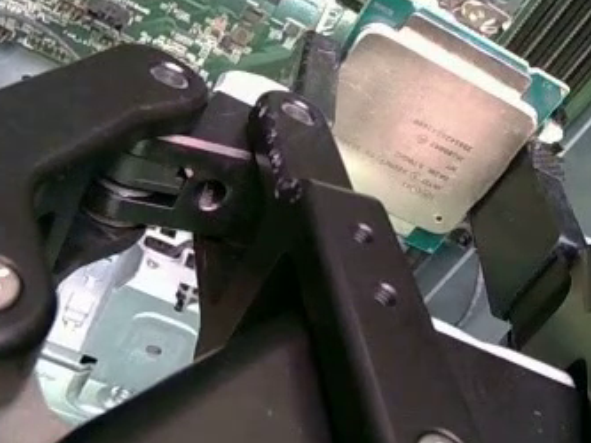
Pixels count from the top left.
Where in the image do you see the cpu, and how far from the camera (in centimetres)? (Use skip if it's out of view.) -> (432, 139), 14.4 cm
How far back from the lens is pixel (277, 174)? Reply in plain English. -> The camera is 9.8 cm from pixel (277, 174).
How far is pixel (488, 108) located from pixel (291, 124)? Reply in plain English. -> Around 5.1 cm, point to point.
